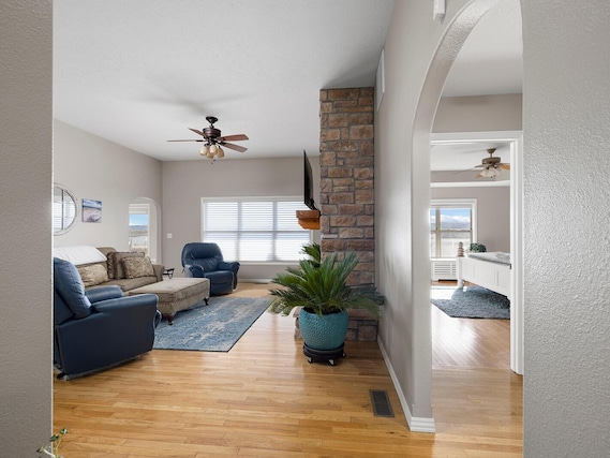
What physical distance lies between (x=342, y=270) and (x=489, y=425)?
4.45ft

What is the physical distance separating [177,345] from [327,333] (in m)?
1.58

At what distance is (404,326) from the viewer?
188cm

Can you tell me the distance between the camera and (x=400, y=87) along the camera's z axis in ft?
6.39

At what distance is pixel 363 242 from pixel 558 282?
2.58 metres

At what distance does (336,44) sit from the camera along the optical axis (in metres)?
2.53

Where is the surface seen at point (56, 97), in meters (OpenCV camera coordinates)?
(-2.94, -1.56, 3.51)

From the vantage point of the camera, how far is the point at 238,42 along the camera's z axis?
2.51 meters

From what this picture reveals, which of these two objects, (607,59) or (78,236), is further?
(78,236)

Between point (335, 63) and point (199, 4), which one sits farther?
point (335, 63)

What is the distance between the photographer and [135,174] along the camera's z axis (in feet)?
19.3

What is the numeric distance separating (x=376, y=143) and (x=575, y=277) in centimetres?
267

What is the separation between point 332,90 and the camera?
3269 millimetres

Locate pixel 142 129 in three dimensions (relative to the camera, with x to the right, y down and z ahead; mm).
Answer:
(-2575, -1579, 4680)

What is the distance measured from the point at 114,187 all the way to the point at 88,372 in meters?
3.86

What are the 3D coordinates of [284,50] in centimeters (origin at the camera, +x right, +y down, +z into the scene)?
(-18, -160, 264)

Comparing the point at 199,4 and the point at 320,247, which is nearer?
the point at 199,4

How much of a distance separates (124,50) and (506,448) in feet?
13.1

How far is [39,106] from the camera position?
0.84 metres

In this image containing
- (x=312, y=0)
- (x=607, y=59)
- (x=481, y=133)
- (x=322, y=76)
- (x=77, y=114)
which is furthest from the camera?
(x=77, y=114)

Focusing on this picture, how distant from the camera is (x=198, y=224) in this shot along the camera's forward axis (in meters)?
6.68

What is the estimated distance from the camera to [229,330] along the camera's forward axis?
11.0 feet

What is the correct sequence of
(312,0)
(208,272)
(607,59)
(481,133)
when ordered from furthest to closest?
1. (208,272)
2. (481,133)
3. (312,0)
4. (607,59)
